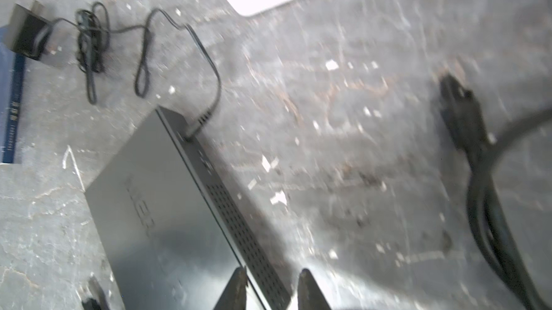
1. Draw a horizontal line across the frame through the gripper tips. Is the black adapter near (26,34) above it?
yep
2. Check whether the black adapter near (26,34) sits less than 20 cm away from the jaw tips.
nope
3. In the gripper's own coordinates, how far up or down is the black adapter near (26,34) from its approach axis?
up: 10.2 cm
